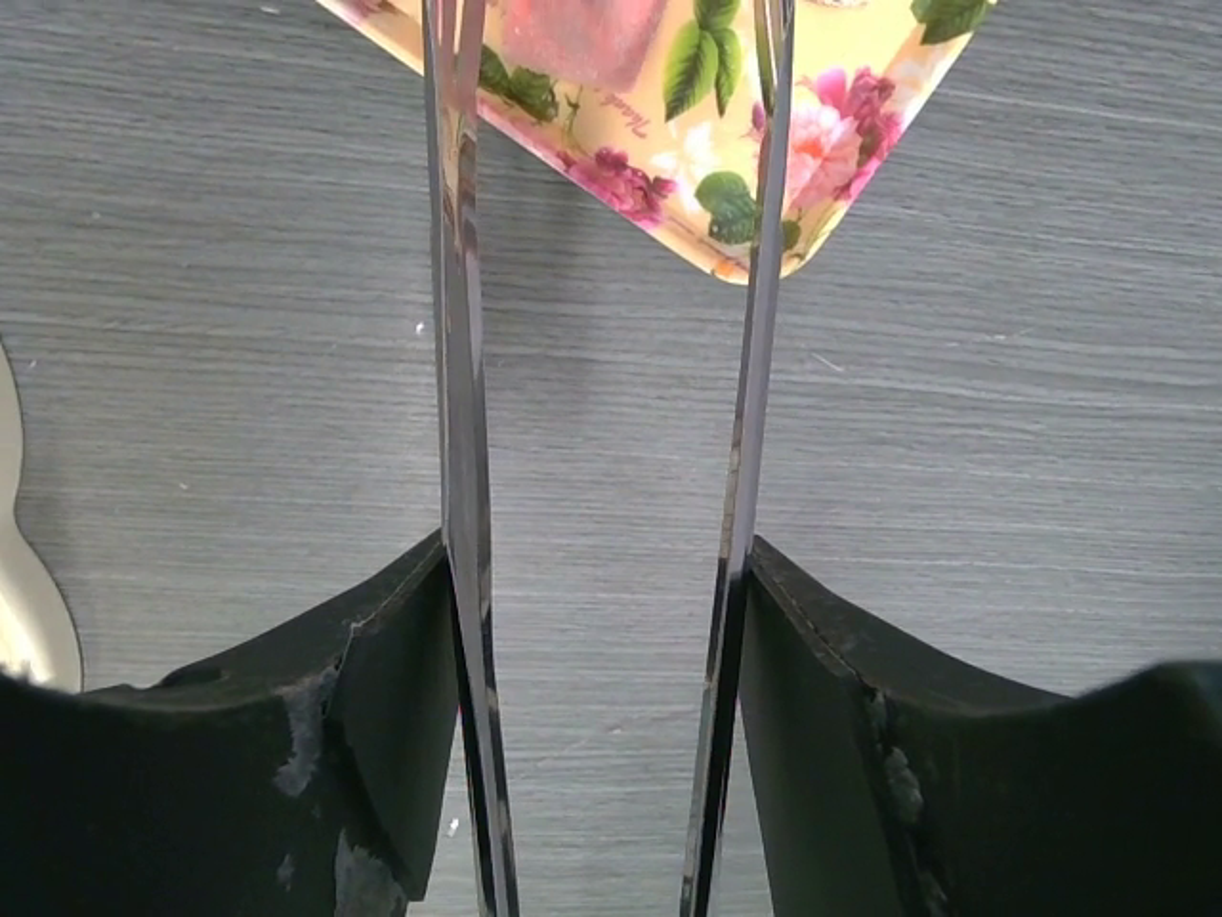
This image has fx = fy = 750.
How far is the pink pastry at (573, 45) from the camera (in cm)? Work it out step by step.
True span ≈ 4.0 cm
Edges: (501, 45), (648, 45)
Apparent span = 648 - 501 = 147 px
Depth = focal length * true span / apparent span = 750 * 4.0 / 147 = 20.4 cm
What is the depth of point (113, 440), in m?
0.227
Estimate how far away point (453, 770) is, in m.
0.281
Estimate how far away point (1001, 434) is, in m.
0.261
